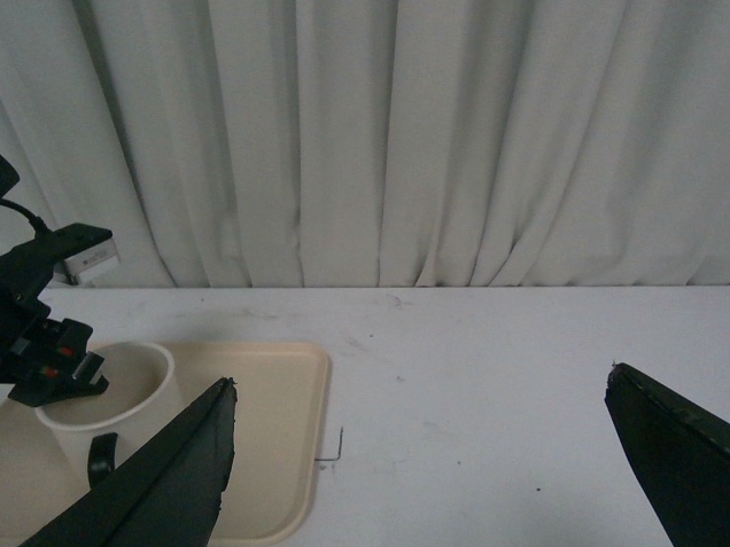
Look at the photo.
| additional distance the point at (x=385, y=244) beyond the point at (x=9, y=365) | 0.29 m |
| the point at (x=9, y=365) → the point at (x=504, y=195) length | 0.47 m |
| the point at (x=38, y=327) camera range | 0.30 m |
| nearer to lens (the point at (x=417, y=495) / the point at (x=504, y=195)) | The point at (x=417, y=495) |
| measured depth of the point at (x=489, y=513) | 0.35 m |
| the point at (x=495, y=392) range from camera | 0.46 m |
